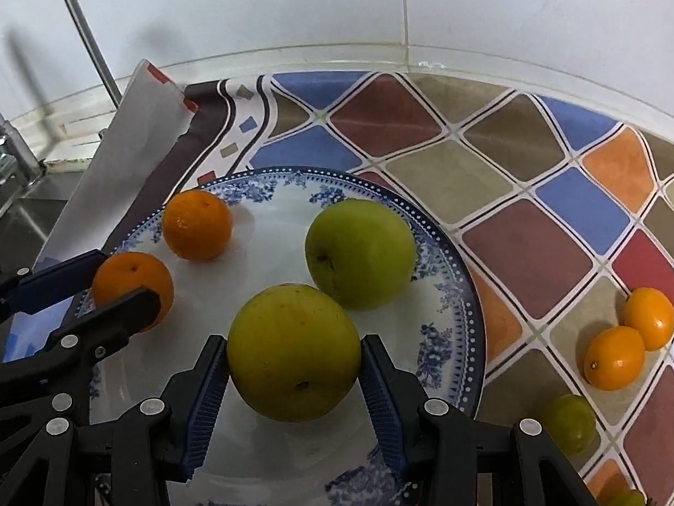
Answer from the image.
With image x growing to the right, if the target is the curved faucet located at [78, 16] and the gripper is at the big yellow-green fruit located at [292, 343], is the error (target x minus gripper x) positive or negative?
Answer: negative
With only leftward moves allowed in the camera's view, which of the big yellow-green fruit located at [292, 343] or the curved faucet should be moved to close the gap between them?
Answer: the big yellow-green fruit
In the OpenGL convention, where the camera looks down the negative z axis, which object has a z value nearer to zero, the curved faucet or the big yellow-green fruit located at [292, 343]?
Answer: the big yellow-green fruit
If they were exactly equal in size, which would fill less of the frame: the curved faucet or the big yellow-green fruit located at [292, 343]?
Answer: the curved faucet
